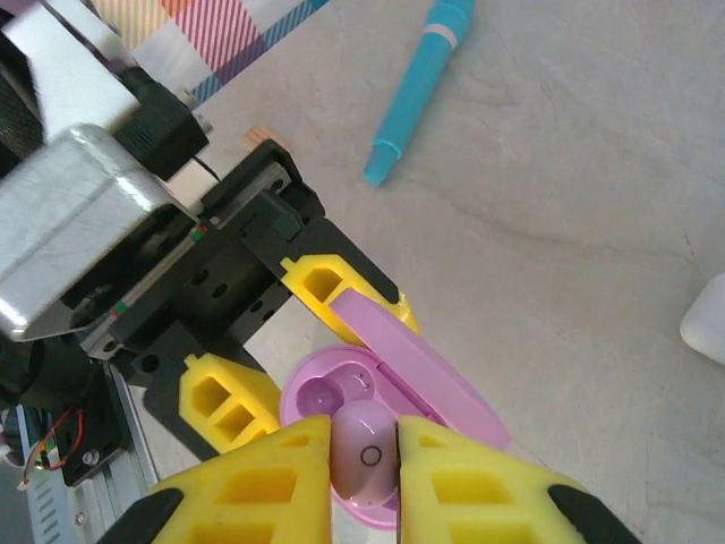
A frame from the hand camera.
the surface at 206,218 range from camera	0.152 metres.
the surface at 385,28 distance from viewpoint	0.528 metres.
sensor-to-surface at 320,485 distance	0.065 metres.
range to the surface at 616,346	0.309 metres.
